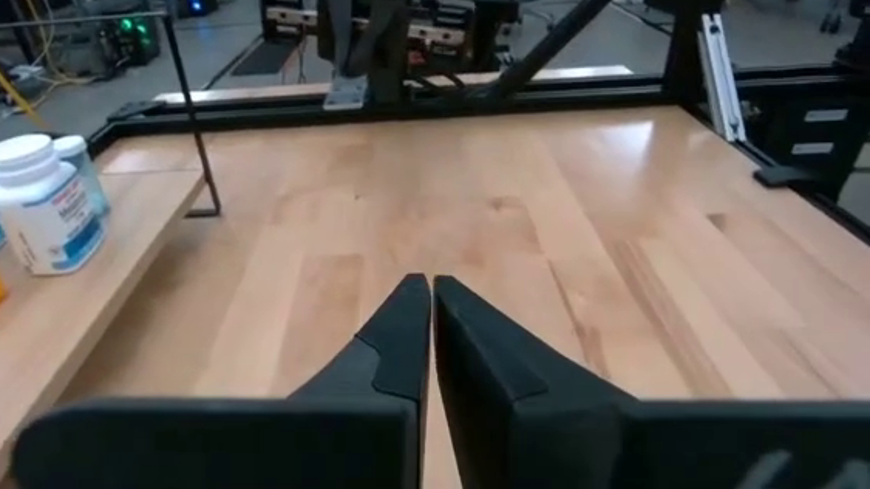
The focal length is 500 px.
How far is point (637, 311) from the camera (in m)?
0.322
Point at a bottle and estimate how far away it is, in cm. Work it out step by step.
Pixel: (51, 222)
Opposite edges: (9, 139), (74, 269)
Size in the image = √((74 - 9)² + (269 - 139)²) = 145 px
Real size ≈ 8.9 cm
Distance from the camera = focal length · real size / size in the image = 500 · 8.9 / 145 = 30.7 cm
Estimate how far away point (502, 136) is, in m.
0.569
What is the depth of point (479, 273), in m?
0.368
